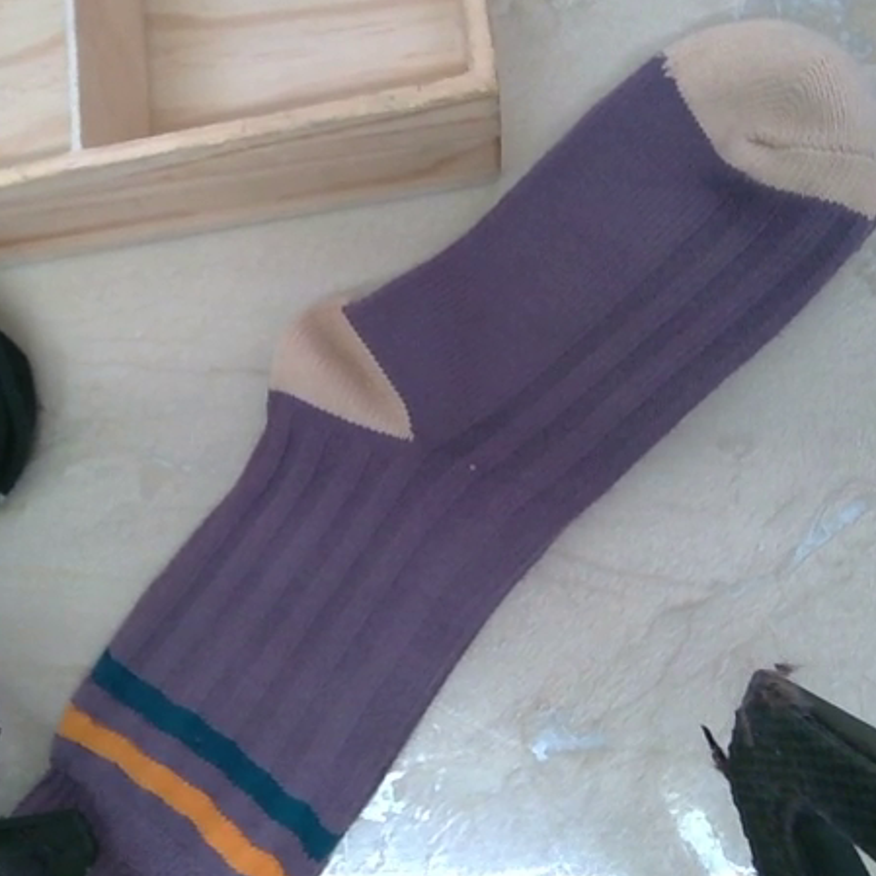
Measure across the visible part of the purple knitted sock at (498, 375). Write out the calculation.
Physical span ≈ 29.7 cm
Endpoints: (102, 842), (795, 28)
Apparent span = √((795 - 102)² + (842 - 28)²) = 1069 px
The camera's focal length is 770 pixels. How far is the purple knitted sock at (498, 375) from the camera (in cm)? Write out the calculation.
Depth = focal length · physical span / apparent span = 770 · 29.7 / 1069 = 21.4 cm
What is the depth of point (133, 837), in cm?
22.6
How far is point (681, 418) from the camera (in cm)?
20.5
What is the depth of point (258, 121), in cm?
19.7
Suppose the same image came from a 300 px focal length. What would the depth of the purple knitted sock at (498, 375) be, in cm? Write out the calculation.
Depth = focal length · physical span / apparent span = 300 · 29.7 / 1069 = 8.3 cm
